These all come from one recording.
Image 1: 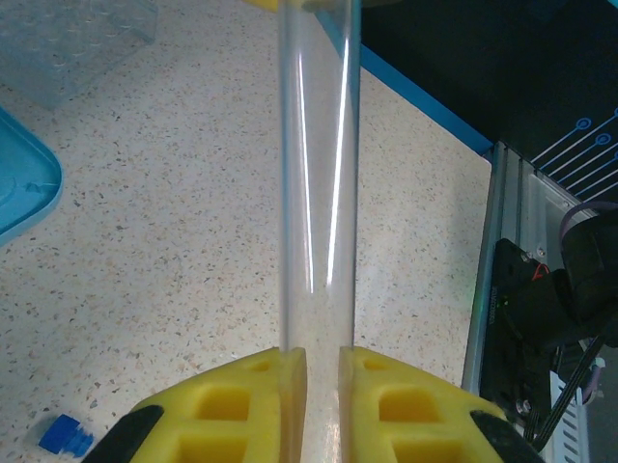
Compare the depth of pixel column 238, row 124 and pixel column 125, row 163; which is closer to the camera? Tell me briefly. The nearer one is pixel column 125, row 163.
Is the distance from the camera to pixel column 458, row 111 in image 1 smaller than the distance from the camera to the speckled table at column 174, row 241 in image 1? No
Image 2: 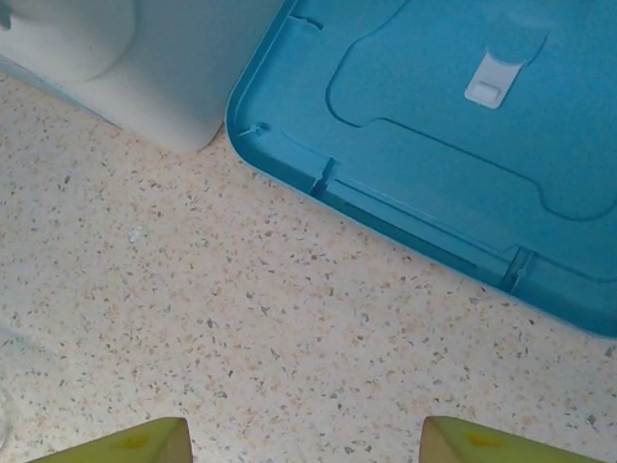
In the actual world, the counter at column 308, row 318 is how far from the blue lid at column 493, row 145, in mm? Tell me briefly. About 128 millimeters.
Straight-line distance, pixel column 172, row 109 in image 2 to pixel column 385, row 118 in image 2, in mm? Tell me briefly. Around 111 millimeters, point to point.
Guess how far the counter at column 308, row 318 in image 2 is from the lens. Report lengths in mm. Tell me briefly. 250 millimeters or so.
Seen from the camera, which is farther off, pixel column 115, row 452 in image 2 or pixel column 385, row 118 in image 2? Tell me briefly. Pixel column 385, row 118 in image 2 is deeper.
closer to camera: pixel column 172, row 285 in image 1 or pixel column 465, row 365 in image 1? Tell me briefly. Pixel column 172, row 285 in image 1, by the look of it.
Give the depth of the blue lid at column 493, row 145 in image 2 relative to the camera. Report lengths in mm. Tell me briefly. Close to 247 millimeters.
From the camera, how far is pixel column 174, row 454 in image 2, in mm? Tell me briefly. It's 81 millimeters away.
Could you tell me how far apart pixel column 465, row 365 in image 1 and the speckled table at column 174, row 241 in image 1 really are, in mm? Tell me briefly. Best guess: 262 millimeters.
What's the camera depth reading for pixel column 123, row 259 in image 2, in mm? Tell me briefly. Somewhere near 281 millimeters.
